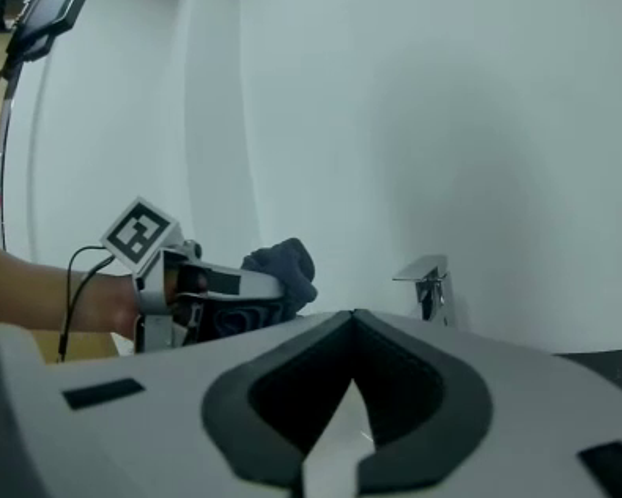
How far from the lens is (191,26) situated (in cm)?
58.2

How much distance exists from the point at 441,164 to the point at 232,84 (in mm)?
754

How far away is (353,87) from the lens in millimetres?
404

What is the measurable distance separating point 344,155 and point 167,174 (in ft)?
2.265

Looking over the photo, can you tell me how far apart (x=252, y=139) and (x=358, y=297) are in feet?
1.878

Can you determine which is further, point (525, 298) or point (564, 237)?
point (525, 298)

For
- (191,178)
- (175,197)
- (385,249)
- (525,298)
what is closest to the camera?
(525,298)

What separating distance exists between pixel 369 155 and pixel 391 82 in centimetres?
14.5

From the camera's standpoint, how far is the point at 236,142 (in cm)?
71.8

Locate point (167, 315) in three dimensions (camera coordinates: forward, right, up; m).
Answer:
(0.208, -0.130, -0.064)

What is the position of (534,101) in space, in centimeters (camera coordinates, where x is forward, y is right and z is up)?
(19.6, 30.4, 18.9)

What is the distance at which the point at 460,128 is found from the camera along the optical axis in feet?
0.938

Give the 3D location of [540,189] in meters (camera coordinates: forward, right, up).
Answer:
(0.227, 0.312, 0.066)

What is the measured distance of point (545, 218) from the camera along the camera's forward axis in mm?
232

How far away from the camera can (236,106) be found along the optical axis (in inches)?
27.97

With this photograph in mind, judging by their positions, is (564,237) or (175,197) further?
(175,197)

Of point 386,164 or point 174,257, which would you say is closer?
point 174,257

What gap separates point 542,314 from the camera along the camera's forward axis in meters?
0.260

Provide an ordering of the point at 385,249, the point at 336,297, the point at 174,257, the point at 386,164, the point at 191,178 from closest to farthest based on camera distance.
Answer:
the point at 174,257 < the point at 386,164 < the point at 385,249 < the point at 336,297 < the point at 191,178

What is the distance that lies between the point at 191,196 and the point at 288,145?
315 mm

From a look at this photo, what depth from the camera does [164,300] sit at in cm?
20.2

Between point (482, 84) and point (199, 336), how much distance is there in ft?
1.595

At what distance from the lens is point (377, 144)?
0.400 meters
